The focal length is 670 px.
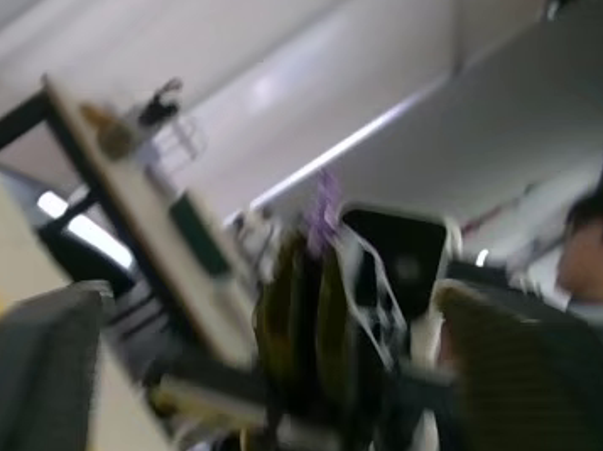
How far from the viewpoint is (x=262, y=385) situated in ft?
0.565

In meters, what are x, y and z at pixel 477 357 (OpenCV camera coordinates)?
(0.024, 0.018, 0.096)

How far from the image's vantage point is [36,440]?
0.202 ft

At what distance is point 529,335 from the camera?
83mm

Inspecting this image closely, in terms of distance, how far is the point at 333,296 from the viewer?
5.79 inches

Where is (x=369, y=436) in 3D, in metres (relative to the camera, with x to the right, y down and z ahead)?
(0.018, 0.058, 0.183)

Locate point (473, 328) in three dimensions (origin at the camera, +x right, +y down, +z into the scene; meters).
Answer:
(0.024, 0.015, 0.097)

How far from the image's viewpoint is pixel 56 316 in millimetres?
76

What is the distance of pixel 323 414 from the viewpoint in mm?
173

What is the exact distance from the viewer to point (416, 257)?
0.779 feet

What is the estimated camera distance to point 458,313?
103 mm

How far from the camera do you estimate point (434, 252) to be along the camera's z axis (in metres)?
0.238
